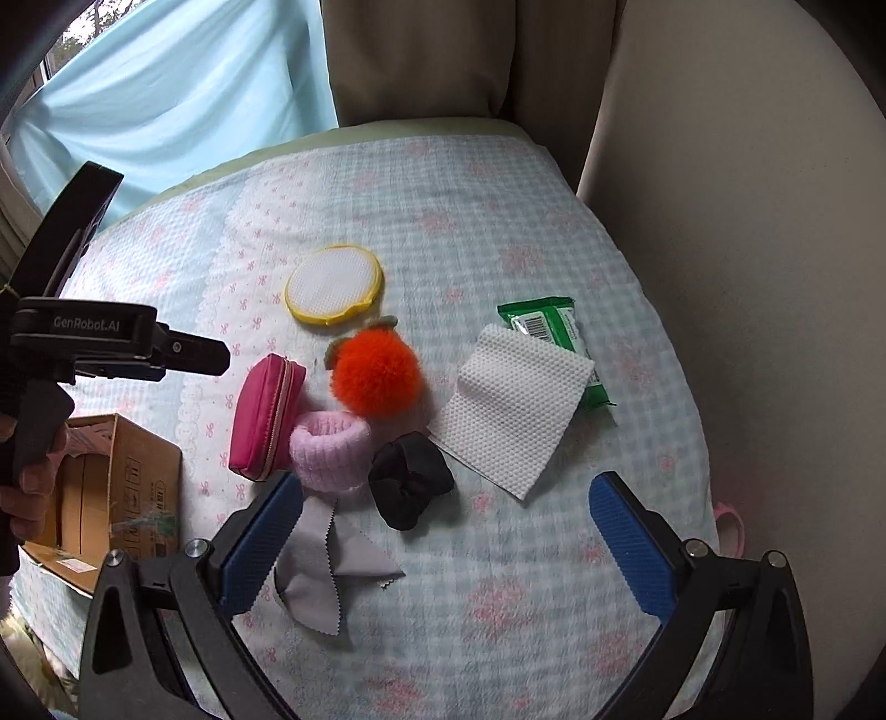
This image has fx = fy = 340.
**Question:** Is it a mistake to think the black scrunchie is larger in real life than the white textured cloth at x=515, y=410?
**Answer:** yes

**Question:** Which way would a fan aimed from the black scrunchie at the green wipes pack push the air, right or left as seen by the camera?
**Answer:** right

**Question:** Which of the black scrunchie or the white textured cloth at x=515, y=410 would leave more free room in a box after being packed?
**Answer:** the black scrunchie

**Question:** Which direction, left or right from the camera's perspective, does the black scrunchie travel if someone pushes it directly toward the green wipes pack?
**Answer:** right

